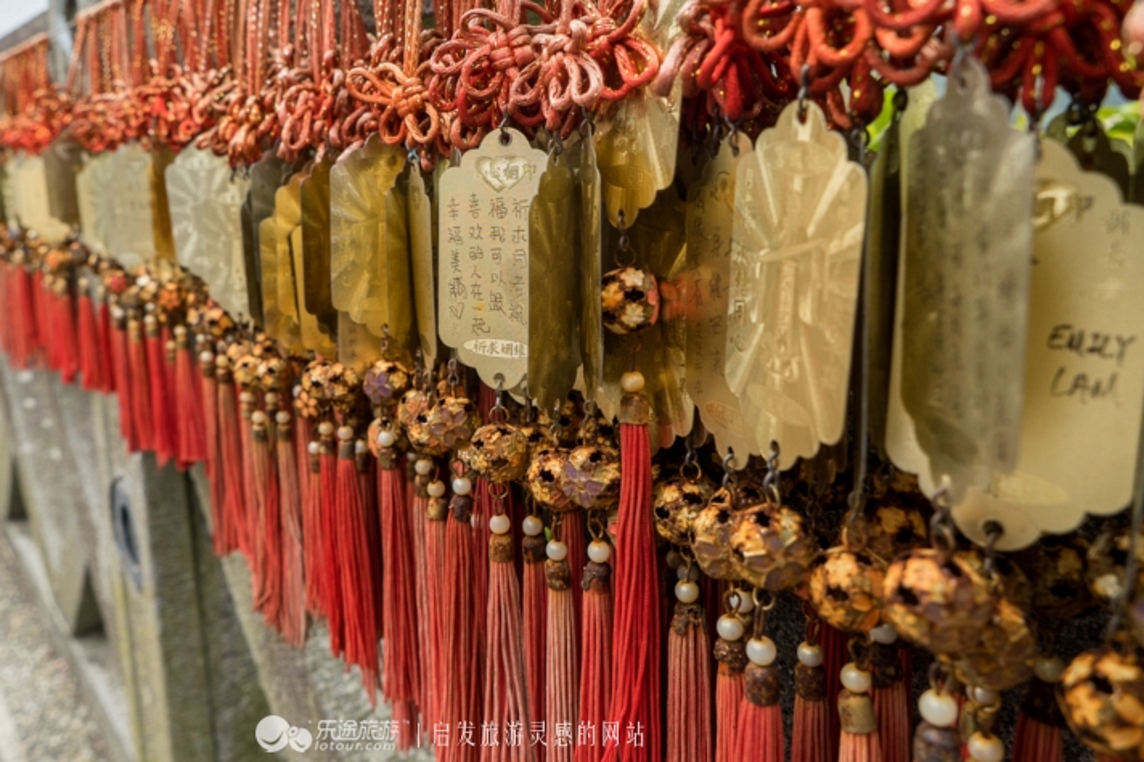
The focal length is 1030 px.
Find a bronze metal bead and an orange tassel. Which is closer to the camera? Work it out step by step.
Bronze metal bead: pixel (937, 600), depth ≈ 19.0 cm
Orange tassel: pixel (397, 595), depth ≈ 36.0 cm
Comparison: 19.0 < 36.0
Closer: bronze metal bead
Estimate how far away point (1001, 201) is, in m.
0.18
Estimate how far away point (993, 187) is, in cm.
18.3
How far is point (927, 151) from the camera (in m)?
0.19
